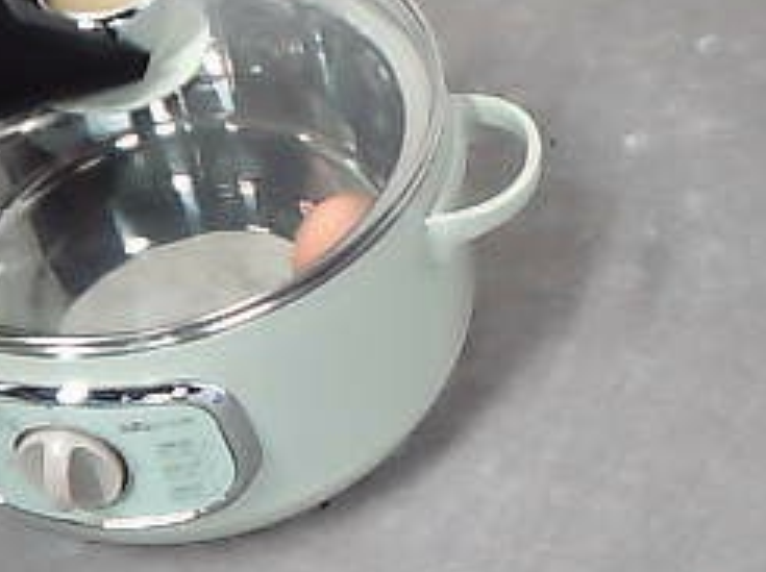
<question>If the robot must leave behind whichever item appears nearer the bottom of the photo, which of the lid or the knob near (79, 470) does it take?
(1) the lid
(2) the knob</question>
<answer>(1)</answer>
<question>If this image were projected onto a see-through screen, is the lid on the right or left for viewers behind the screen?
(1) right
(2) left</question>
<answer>(1)</answer>
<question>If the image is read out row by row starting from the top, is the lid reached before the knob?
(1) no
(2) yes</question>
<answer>(2)</answer>
